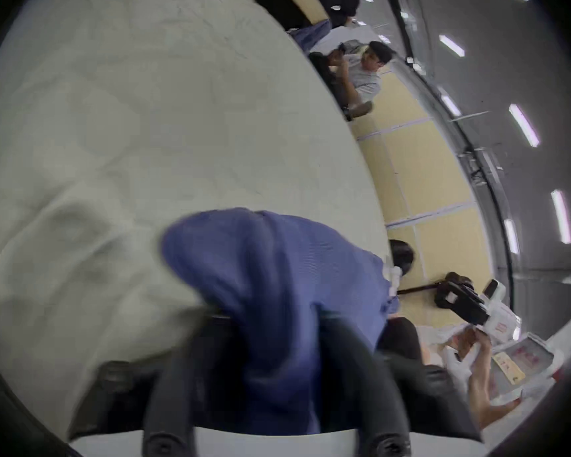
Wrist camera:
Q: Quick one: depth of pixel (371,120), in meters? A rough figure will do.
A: about 1.76 meters
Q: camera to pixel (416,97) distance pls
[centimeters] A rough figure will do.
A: about 149 centimeters
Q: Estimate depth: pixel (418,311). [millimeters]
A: about 1288 millimeters
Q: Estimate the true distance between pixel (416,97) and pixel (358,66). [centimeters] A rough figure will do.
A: about 111 centimeters
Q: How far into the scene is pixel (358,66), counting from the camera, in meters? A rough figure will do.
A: about 1.03 meters
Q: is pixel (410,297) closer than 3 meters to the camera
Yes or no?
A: yes
